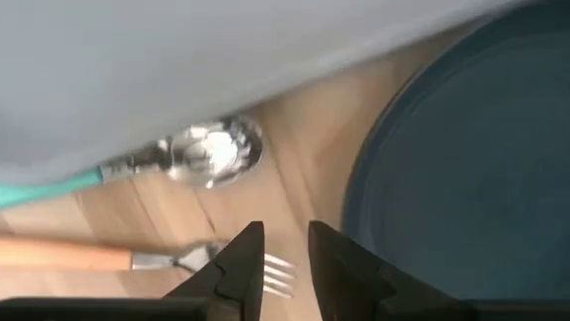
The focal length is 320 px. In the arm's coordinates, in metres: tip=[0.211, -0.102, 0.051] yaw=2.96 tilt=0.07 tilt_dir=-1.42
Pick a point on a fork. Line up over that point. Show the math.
Fork: pixel (176, 259)
Spot straight below the gripper: (278, 175)
Error right in the picture: about -0.060 m
Error up in the picture: about -0.052 m
Picture right, in the arm's axes = (cos(yaw), sin(yaw)) = (cos(2.96), sin(2.96)) = (-0.984, 0.181)
Picture up, in the arm's axes = (-sin(yaw), cos(yaw)) = (-0.181, -0.984)
Move = error right * picture right + error up * picture up = -0.060 * (-0.984, 0.181) + (-0.052) * (-0.181, -0.984) = (0.068, 0.040) m
New position = tip + move = (0.211, -0.102) + (0.068, 0.040) = (0.279, -0.062) m
Length of the move = sqrt(0.068^2 + 0.040^2) = 0.079 m
Lined up already (within 0.02 m)? 0.079 >= 0.02, so no
